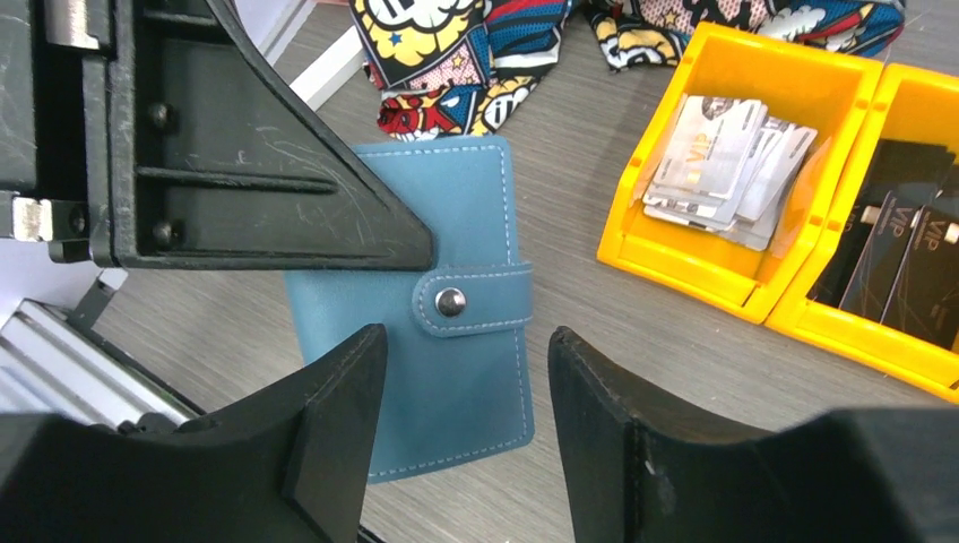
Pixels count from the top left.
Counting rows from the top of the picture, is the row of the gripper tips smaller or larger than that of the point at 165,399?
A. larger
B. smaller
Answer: B
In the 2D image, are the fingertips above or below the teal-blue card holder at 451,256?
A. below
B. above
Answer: A
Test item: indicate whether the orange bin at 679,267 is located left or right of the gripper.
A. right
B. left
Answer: A
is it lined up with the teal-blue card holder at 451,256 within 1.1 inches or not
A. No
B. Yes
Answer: B
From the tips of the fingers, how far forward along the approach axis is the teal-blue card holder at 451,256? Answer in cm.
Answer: 2.3 centimeters
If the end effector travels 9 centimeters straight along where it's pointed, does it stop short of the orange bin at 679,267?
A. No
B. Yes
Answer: B
